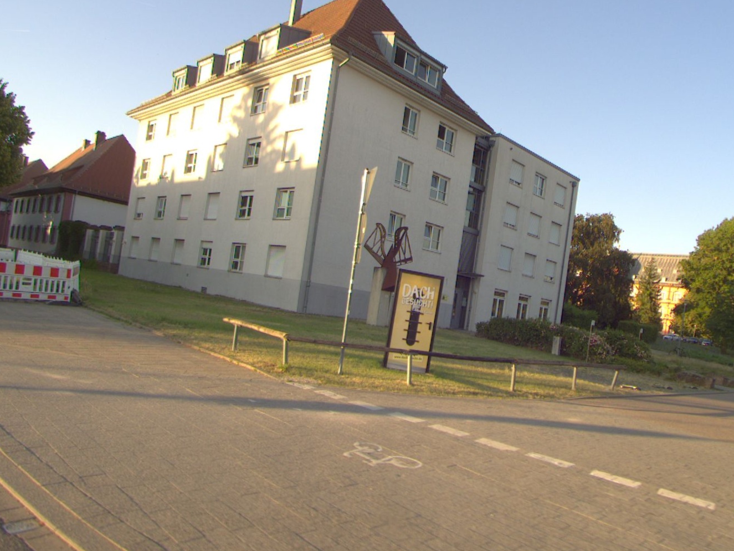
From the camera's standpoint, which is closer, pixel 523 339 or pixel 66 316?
pixel 66 316

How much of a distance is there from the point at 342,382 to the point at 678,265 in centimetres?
6966

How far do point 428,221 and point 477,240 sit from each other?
529 cm

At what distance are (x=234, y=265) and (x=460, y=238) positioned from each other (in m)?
12.7

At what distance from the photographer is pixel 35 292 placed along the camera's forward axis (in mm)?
17848

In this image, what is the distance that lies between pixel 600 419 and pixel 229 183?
2602 centimetres

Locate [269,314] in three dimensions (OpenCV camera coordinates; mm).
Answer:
(-3865, 1521, 22715)

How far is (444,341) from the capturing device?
874 inches

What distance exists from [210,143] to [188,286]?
817 centimetres

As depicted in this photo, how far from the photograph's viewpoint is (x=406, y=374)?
437 inches

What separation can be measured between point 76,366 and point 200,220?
86.0 feet

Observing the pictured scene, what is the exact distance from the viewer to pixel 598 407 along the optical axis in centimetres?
1077

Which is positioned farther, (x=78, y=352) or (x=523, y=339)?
(x=523, y=339)

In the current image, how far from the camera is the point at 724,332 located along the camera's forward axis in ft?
109

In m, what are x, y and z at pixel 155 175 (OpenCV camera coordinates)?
(-14.13, -6.46, 39.55)

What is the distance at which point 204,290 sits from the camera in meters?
32.2

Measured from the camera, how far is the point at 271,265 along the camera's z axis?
27.3 metres

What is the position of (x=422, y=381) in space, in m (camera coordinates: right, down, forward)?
(1.10, 2.00, 10.57)

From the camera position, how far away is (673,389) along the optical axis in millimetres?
17161

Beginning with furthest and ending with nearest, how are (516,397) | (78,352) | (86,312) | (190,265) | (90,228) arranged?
(90,228)
(190,265)
(86,312)
(516,397)
(78,352)

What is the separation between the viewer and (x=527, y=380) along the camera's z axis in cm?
1311

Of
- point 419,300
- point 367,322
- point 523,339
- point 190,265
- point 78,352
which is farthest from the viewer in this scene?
point 190,265

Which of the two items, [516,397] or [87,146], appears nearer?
[516,397]
